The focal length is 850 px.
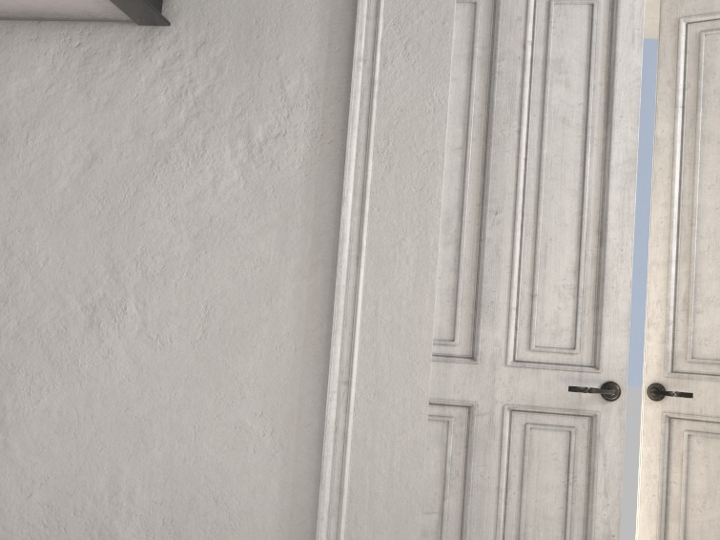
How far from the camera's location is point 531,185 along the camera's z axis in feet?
11.4

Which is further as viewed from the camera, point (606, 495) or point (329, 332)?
point (329, 332)

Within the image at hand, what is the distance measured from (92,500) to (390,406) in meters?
1.34

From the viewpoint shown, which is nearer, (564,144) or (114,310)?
(564,144)

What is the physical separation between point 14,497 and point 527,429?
7.27ft

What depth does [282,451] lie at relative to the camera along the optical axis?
3.53 m

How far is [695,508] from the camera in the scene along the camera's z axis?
352cm

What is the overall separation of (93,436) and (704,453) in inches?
103

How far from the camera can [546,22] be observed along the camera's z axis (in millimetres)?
3538

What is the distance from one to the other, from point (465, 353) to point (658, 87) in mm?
1532

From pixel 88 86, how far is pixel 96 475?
5.62 ft

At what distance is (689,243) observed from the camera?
3.66m

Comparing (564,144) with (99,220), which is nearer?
(564,144)

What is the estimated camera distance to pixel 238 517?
353 cm

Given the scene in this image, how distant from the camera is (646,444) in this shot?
364cm

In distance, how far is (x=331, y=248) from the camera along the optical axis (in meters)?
3.57

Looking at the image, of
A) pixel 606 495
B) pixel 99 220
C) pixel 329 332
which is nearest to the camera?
pixel 606 495

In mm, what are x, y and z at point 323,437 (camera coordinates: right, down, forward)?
(-148, 690, 3499)

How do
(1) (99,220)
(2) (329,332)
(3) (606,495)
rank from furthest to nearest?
(1) (99,220), (2) (329,332), (3) (606,495)

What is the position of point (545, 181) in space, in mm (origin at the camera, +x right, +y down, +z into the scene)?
(768, -366, 3475)

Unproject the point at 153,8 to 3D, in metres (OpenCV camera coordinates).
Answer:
(-0.87, -1.11, 3.63)

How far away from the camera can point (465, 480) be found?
134 inches

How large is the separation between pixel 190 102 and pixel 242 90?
0.24 m
